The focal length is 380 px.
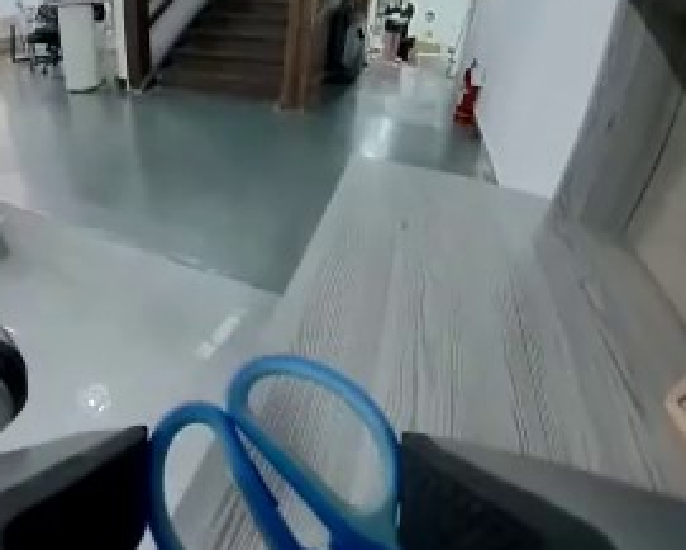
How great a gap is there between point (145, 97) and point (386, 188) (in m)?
2.73

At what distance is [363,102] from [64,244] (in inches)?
97.04

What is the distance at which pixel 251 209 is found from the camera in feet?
4.49

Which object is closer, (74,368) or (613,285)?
(613,285)

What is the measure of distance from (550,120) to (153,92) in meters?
2.75

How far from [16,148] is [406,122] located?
2504mm

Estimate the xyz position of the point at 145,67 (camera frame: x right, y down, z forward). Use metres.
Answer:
(-1.546, -1.680, 2.540)

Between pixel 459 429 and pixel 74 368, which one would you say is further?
pixel 74 368

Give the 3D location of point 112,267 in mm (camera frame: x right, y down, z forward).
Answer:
(-756, -18, 1115)

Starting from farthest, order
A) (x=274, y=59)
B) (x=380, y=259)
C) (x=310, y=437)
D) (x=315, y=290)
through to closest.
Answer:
(x=274, y=59) > (x=380, y=259) > (x=315, y=290) > (x=310, y=437)

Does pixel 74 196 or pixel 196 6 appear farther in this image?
pixel 196 6

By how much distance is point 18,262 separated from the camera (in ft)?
3.98

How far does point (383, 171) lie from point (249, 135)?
1.65 metres

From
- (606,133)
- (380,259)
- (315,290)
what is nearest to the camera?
(315,290)

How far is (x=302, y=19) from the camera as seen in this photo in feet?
6.96

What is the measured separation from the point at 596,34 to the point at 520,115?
0.67m

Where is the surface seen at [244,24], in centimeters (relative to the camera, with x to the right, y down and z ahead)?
(-77.4, -212.2, 276.1)

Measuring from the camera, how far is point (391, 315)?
33.5 centimetres

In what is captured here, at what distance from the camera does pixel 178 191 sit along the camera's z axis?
140.0 cm

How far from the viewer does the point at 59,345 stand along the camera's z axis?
99.6 cm

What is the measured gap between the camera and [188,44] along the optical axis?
9.043 ft

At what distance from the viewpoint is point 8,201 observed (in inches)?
47.32

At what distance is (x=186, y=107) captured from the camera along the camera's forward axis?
2.30 m
